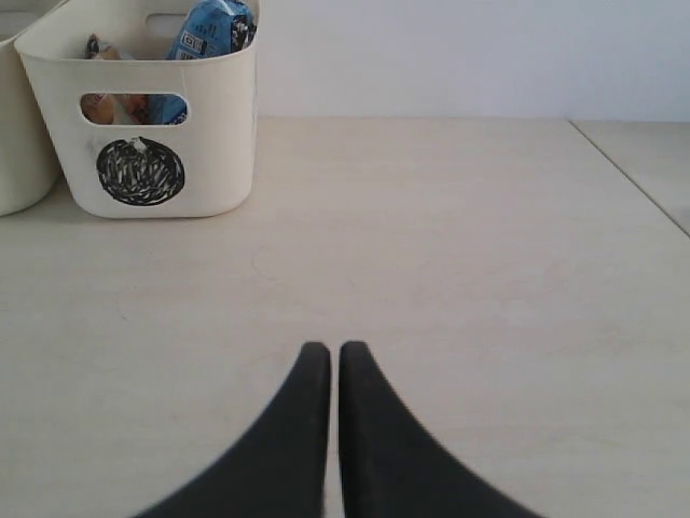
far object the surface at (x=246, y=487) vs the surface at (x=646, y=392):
the surface at (x=646, y=392)
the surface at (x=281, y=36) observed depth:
60.6cm
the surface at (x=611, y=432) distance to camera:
31.5cm
